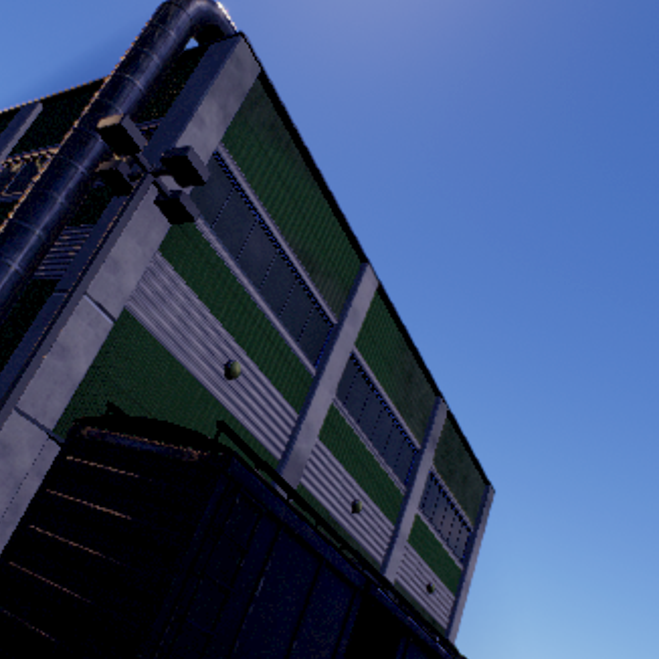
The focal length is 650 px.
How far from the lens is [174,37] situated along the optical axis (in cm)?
1438

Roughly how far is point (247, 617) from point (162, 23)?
1254 centimetres

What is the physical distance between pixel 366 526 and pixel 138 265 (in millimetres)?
13265

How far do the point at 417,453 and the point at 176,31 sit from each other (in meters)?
17.0

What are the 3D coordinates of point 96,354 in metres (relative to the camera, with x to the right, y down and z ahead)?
(-4.44, 0.46, 11.64)

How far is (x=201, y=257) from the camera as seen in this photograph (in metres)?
14.4

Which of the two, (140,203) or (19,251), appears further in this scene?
(140,203)

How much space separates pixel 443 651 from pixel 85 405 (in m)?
8.69

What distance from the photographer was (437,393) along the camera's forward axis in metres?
26.2

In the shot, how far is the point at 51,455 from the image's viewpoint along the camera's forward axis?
1107 centimetres

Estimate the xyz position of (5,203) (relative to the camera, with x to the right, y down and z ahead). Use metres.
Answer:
(-8.63, -3.39, 16.07)

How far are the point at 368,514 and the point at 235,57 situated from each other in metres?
14.7

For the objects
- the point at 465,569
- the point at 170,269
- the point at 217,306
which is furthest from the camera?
the point at 465,569

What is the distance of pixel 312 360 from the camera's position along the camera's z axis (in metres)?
18.8

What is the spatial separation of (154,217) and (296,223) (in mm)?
5430

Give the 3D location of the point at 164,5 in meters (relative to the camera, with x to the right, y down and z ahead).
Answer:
(-3.83, -7.39, 14.61)

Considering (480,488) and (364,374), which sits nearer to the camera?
(364,374)

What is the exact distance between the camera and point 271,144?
1650cm

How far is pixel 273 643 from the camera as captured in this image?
8.47m

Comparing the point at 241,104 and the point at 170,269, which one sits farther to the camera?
the point at 241,104

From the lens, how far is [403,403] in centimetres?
2390

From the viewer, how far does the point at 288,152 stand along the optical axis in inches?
674

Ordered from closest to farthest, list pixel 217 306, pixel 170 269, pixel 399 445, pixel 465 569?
pixel 170 269 < pixel 217 306 < pixel 399 445 < pixel 465 569
